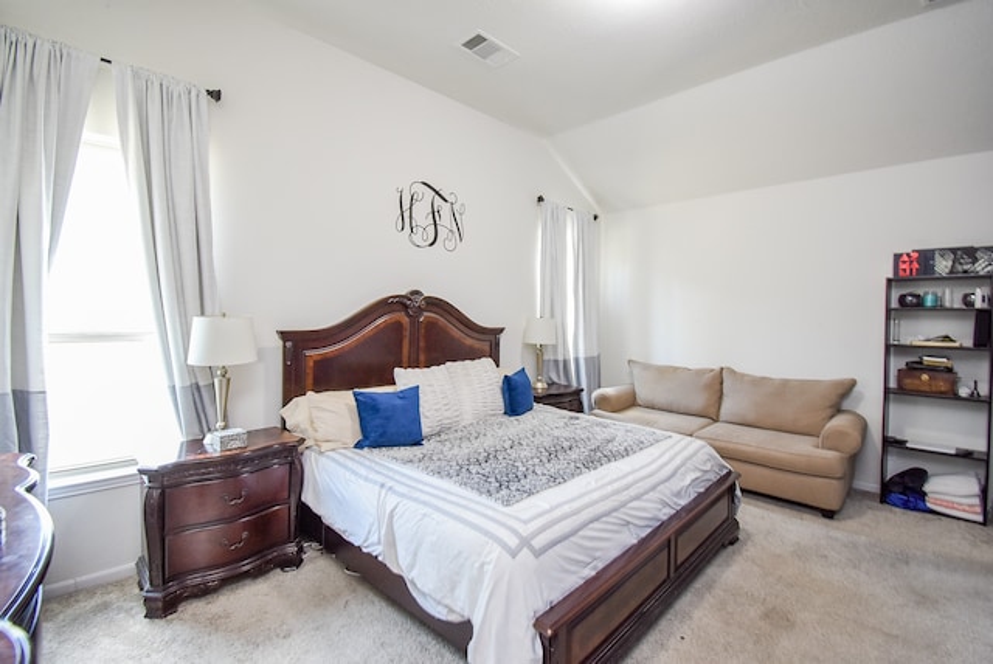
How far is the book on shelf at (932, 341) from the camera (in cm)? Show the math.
Edge pixels: (910, 341), (961, 343)
Physical span ~ 36.6 cm
Span in pixels = sqrt((961 - 910)**2 + (343 - 341)**2) = 51 px
Focal length ~ 470 px
Distance from the camera = focal length * physical span / span in pixels = 470 * 36.6 / 51 = 337.3 cm
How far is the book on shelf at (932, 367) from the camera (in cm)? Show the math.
Edge pixels: (905, 364), (952, 367)
Physical span ~ 35.0 cm
Span in pixels = sqrt((952 - 905)**2 + (367 - 364)**2) = 47 px
Distance from the camera = focal length * physical span / span in pixels = 470 * 35.0 / 47 = 350.0 cm
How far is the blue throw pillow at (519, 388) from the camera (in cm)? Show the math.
Edge pixels: (516, 371), (521, 415)
Physical span ~ 33.2 cm
Span in pixels = sqrt((521 - 516)**2 + (415 - 371)**2) = 44 px
Distance from the camera = focal length * physical span / span in pixels = 470 * 33.2 / 44 = 354.6 cm
